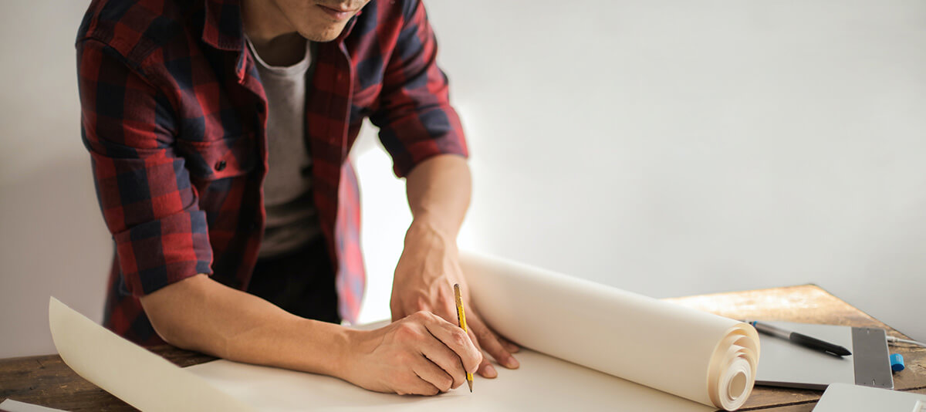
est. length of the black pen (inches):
5
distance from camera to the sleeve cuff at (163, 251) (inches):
46
